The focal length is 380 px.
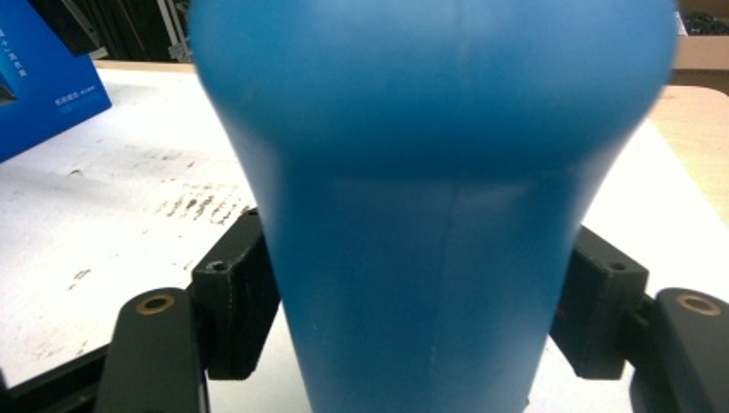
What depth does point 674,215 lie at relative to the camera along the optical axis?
24.3 centimetres

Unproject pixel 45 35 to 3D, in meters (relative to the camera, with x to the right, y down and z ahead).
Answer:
(-0.309, -0.165, 0.360)

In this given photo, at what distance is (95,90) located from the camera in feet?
1.357

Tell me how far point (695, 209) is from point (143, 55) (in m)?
2.010

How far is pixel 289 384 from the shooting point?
0.550ft

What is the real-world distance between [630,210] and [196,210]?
301mm

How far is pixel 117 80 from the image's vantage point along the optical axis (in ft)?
1.696

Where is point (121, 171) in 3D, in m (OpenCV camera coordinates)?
(-0.210, -0.030, 0.321)

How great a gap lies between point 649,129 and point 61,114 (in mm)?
574

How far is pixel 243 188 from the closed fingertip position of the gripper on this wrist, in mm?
208

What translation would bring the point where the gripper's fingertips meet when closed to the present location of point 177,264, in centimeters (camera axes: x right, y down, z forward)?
(-12.4, 2.9, 11.8)

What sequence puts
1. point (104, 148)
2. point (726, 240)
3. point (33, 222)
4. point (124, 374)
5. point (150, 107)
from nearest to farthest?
point (124, 374), point (726, 240), point (33, 222), point (104, 148), point (150, 107)

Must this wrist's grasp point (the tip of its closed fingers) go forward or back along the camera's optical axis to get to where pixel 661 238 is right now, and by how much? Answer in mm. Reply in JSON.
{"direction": "forward", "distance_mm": 115}

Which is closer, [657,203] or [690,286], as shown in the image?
[690,286]

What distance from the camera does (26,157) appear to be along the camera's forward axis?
35.0 cm

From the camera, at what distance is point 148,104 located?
44.0cm

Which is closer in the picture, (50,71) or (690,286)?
(690,286)

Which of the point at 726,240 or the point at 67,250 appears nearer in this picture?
the point at 726,240

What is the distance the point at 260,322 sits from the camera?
3.18 inches

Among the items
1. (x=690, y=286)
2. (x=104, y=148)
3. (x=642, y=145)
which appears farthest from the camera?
(x=104, y=148)

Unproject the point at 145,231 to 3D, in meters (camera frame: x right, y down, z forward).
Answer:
(-0.151, 0.018, 0.257)

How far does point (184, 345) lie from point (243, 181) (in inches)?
10.08

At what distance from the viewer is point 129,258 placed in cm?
23.6

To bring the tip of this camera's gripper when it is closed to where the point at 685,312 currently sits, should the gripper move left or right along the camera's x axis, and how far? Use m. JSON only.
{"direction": "right", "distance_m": 0.045}

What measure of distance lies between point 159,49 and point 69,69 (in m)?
1.621

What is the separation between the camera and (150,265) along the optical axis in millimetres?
230

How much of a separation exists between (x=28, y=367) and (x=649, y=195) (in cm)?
38.2
